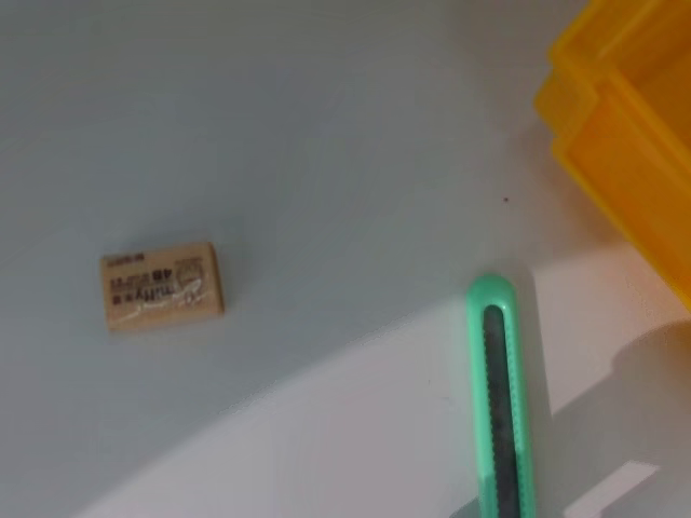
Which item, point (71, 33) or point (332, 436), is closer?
point (332, 436)

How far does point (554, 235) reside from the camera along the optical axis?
0.680 ft

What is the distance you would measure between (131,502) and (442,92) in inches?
6.20

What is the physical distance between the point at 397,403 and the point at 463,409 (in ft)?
0.064

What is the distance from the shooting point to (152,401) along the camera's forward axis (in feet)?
0.631

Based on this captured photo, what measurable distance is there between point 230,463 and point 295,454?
0.019m

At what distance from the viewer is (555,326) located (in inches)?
7.92

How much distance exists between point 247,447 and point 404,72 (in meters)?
0.129

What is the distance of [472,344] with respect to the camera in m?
0.195

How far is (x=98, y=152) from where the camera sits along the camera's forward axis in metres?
0.208

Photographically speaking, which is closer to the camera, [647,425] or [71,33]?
[647,425]

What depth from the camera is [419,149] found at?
21.2cm

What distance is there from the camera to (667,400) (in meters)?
0.197

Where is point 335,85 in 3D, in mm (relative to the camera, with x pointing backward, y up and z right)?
(-216, 58, -6)

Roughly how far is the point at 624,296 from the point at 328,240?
0.306ft

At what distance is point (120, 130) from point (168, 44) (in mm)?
33

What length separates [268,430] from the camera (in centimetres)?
19.2

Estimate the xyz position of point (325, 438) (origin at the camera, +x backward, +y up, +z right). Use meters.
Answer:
(-0.192, -0.052, -0.008)

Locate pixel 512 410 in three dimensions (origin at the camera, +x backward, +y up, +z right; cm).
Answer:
(-18.9, -4.3, 4.6)

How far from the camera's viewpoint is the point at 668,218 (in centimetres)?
16.1
